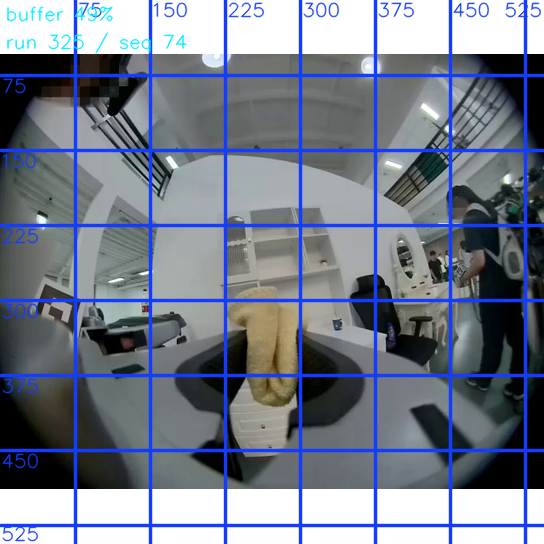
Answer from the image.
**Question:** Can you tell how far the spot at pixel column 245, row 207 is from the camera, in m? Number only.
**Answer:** 1.40

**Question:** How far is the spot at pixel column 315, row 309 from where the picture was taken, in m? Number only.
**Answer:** 1.18

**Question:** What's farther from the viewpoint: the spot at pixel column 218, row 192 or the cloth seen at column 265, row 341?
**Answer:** spot at pixel column 218, row 192

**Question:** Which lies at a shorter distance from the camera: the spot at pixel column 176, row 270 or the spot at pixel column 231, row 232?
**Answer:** spot at pixel column 231, row 232

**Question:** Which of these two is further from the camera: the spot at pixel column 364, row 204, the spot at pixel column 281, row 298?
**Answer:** spot at pixel column 364, row 204

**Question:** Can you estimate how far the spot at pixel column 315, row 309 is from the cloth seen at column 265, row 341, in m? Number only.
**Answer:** 1.23

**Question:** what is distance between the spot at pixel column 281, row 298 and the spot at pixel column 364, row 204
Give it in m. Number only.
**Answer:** 1.70

